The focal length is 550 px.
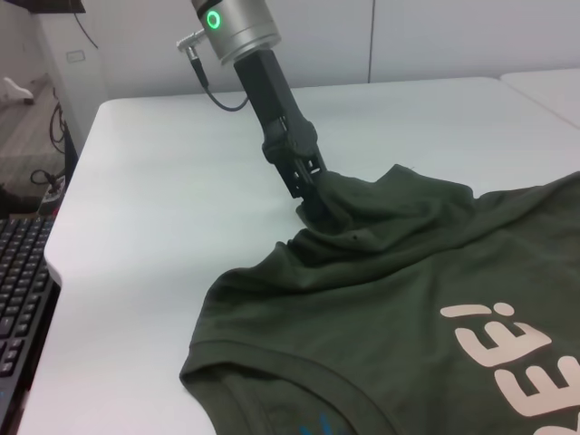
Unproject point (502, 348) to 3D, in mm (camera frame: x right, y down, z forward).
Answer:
(134, 84, 358)

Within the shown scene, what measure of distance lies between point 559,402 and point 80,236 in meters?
0.387

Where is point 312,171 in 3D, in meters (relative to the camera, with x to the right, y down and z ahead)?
(0.014, -0.042, 0.484)

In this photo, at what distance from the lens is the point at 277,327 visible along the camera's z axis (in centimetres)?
37.5

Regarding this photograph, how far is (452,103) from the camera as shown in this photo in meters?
0.759

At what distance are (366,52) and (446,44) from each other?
12.3 centimetres

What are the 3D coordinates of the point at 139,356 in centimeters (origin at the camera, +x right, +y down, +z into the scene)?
(-10.2, 8.9, 35.9)

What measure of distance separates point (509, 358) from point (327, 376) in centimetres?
11.7

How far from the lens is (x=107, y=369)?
34.9cm

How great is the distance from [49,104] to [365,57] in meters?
2.360

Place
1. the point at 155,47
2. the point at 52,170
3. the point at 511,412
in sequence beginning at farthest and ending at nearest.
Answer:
the point at 52,170, the point at 155,47, the point at 511,412

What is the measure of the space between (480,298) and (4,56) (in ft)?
9.847

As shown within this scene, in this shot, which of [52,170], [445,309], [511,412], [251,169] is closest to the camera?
[511,412]

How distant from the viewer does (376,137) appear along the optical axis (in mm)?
665

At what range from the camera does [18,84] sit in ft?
9.424

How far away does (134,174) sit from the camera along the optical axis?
1.912 ft

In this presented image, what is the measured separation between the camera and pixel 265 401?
1.055ft

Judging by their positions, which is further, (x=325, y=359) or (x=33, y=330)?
(x=33, y=330)

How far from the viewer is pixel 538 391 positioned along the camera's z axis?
0.328 metres

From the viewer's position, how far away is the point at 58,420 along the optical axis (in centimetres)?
31.6

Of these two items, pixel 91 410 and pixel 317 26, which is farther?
pixel 317 26

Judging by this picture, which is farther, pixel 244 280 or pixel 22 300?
pixel 22 300

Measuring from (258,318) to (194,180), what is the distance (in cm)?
23.2
